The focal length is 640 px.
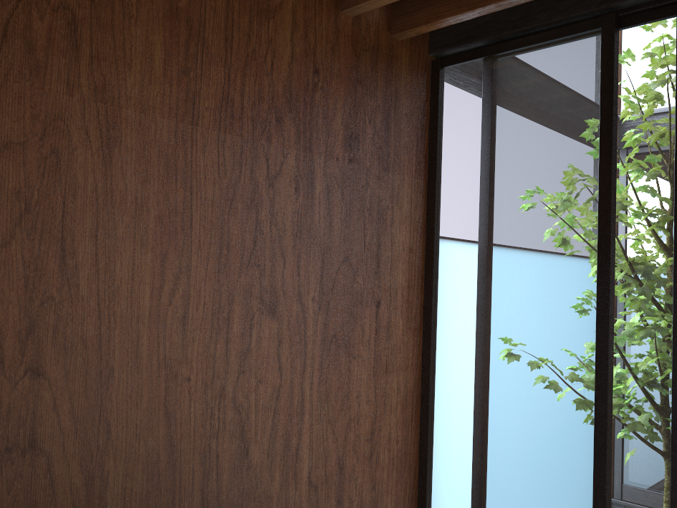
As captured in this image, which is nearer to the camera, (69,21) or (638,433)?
(69,21)

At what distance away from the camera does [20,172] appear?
1.51m

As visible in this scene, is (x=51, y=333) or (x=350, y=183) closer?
(x=51, y=333)

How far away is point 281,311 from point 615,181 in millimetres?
1207

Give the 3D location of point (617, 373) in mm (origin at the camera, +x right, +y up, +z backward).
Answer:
(941, -404, -2120)

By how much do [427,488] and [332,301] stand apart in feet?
3.02

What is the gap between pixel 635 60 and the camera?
2142mm

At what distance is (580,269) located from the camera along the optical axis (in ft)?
7.16

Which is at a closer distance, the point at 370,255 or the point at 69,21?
the point at 69,21

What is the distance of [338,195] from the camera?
2272 mm

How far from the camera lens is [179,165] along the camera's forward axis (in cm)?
181

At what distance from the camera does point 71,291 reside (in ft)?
5.24

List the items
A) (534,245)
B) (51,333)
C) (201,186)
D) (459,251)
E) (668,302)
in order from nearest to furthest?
(51,333) < (201,186) < (668,302) < (534,245) < (459,251)

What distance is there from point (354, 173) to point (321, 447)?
98cm

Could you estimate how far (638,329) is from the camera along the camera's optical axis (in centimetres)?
208

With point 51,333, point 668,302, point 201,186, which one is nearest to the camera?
point 51,333

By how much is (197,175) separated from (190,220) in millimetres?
132

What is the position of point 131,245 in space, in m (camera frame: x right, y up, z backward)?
(-0.55, 0.02, -1.71)

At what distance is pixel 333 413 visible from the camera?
225 cm

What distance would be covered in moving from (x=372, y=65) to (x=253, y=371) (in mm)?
1223

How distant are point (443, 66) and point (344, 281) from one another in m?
1.04

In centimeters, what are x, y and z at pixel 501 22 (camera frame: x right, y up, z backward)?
(63, 89, -242)

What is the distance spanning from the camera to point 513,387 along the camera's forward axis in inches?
91.9
